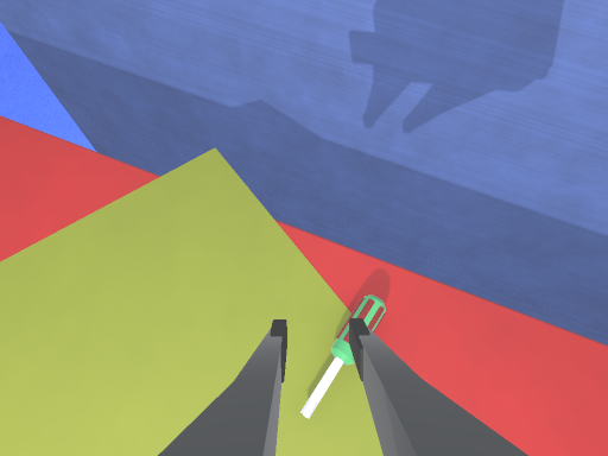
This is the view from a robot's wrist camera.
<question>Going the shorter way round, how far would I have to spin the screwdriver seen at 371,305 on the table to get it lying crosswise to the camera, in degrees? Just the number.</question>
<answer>55</answer>
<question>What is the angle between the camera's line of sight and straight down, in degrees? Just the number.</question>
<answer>27</answer>
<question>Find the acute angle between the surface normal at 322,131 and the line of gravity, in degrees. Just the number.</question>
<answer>90</answer>
